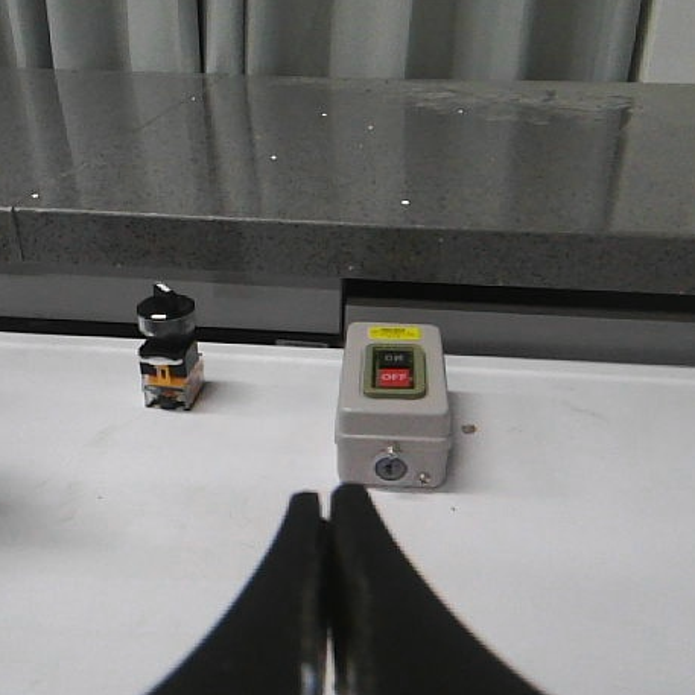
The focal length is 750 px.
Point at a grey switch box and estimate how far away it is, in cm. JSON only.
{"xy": [393, 431], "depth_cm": 38.1}
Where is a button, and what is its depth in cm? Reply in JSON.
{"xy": [396, 377], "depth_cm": 39.9}
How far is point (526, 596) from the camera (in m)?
0.34
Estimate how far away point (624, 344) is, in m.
0.52
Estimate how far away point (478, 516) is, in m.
0.38
